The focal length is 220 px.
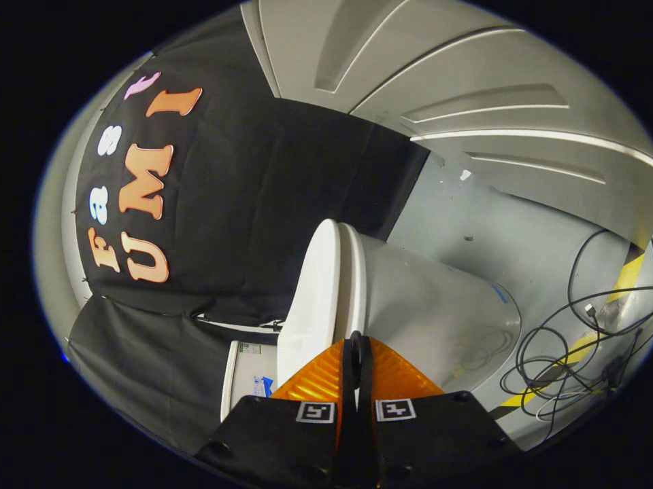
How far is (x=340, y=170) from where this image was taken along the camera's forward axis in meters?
0.867

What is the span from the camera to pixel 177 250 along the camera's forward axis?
946mm

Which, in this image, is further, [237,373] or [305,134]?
[305,134]

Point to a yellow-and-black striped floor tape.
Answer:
(629, 275)

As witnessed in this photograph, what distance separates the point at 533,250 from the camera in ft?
0.859

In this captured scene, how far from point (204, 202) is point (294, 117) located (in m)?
0.557

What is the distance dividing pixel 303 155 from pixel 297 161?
0.036 m

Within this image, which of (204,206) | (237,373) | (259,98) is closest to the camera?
(237,373)

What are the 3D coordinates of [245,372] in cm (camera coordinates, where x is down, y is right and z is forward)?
(41.3, -24.8, 49.0)

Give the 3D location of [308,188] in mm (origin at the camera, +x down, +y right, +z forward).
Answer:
(-269, -80, 895)

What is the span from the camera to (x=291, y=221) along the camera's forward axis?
97.1 centimetres

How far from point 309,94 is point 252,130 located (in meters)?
0.581

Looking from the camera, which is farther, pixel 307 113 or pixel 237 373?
pixel 307 113

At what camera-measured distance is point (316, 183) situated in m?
0.886

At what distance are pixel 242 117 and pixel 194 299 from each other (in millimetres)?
1165

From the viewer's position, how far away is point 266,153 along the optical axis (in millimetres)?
782

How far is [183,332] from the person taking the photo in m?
1.022

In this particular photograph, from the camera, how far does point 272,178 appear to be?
33.26 inches
